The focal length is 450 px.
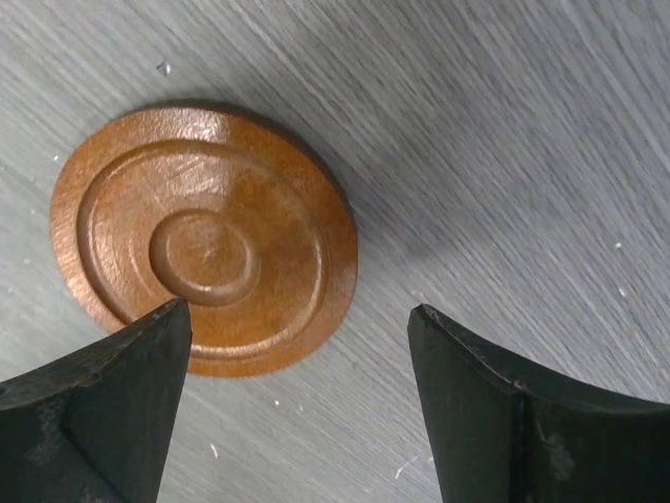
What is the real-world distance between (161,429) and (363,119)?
0.11 m

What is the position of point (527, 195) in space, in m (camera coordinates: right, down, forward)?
(0.065, -0.019, 0.157)

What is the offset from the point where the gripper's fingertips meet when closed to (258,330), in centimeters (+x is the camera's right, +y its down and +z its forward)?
(-1.8, 1.1, 2.6)

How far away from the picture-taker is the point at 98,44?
5.24 inches

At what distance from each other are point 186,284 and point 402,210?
8.4cm

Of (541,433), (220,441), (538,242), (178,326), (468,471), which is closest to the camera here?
(541,433)

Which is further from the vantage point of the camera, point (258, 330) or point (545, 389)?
point (258, 330)

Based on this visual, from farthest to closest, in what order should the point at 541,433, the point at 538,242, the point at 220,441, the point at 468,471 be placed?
the point at 220,441 → the point at 538,242 → the point at 468,471 → the point at 541,433

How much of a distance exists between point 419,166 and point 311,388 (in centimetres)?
11.1

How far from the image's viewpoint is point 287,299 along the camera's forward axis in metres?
0.17

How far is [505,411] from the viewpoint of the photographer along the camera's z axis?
0.08 metres

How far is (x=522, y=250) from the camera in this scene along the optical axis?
0.17 metres

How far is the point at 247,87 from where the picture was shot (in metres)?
0.14

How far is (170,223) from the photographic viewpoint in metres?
0.16

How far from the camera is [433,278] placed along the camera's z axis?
174mm

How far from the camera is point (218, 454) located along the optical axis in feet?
0.76

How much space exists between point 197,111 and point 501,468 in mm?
120

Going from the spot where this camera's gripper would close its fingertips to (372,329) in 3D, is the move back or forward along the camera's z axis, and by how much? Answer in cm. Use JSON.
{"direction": "forward", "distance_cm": 3.8}

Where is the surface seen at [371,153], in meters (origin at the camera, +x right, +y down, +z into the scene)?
(0.012, -0.032, 0.150)

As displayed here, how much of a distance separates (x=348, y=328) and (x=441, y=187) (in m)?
0.07

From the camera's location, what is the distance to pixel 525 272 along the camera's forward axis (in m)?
0.17

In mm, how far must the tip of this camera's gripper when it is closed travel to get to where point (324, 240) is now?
26

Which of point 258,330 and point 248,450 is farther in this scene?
point 248,450

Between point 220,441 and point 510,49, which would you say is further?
point 220,441

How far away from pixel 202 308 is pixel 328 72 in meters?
0.10

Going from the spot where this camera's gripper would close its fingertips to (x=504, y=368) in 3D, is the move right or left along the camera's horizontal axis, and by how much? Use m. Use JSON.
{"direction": "right", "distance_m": 0.046}

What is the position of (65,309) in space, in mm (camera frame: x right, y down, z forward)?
(-114, 25, 184)
